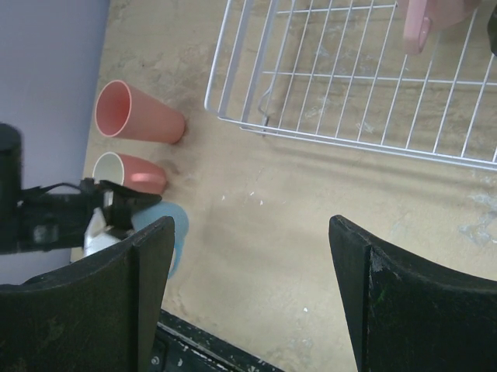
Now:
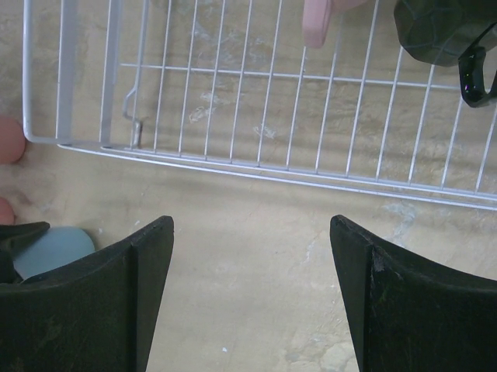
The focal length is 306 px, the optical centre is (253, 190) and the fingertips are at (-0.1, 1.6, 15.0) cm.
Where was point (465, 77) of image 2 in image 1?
out of view
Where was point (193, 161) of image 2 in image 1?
[307, 134]
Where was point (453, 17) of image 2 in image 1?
out of view
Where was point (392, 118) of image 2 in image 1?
[483, 117]
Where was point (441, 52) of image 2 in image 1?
out of view
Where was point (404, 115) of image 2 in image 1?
[495, 116]
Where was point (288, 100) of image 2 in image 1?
[388, 102]
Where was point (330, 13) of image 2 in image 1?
[428, 30]
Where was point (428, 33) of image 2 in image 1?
out of view
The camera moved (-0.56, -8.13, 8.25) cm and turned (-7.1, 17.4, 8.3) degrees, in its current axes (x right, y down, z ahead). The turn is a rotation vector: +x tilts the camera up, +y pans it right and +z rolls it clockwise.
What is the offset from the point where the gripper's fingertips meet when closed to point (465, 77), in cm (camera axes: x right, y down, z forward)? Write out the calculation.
In image 1: out of view, so can't triangulate
Depth: about 22.6 cm
Right of the camera: about 15.9 cm
Down from the camera: about -8.4 cm
Offset = (right, down, depth) - fingertips = (15.9, -8.4, 22.6) - (-0.1, 1.6, 15.0) = (16.0, -10.0, 7.6) cm
If I closed now, would that point be between the fingertips? no
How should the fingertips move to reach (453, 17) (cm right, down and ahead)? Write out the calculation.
In image 1: out of view, so can't triangulate
Depth: about 17.7 cm
Right of the camera: about 11.7 cm
Down from the camera: about -10.2 cm
Offset = (right, down, depth) - fingertips = (11.7, -10.2, 17.7) - (-0.1, 1.6, 15.0) = (11.8, -11.8, 2.7) cm
If I closed now, would that point be between the fingertips? no
